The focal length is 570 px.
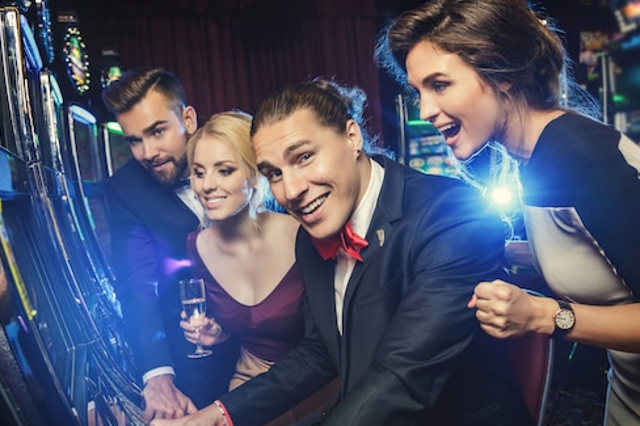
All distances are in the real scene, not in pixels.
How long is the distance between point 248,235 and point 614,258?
1180 millimetres

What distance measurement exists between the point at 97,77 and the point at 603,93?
332 cm

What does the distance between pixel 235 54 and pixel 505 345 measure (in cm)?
497

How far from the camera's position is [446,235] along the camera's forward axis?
1.18 meters

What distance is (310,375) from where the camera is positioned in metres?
1.45

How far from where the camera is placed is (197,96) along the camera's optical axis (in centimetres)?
565

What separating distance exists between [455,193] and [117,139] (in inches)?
86.2

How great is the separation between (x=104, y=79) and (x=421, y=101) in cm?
184

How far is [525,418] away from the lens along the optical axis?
1223 mm

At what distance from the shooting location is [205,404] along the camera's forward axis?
1.88 meters

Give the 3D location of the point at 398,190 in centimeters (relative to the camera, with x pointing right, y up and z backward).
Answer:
(18, 5, -132)

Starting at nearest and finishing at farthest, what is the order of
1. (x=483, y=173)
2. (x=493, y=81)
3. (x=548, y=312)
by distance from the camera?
(x=548, y=312) → (x=493, y=81) → (x=483, y=173)

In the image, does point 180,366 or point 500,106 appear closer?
point 500,106

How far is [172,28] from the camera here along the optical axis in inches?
217

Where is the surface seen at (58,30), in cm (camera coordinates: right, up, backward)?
(-93, 65, -209)

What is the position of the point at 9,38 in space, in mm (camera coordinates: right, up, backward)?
(-532, 300, -1017)

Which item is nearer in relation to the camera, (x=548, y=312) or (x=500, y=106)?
(x=548, y=312)

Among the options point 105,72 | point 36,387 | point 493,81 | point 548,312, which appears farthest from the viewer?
point 105,72

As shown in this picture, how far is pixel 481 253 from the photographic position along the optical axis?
3.86 feet

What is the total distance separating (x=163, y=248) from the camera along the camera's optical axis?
2171 millimetres

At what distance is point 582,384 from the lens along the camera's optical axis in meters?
3.57

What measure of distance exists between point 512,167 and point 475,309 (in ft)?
1.90
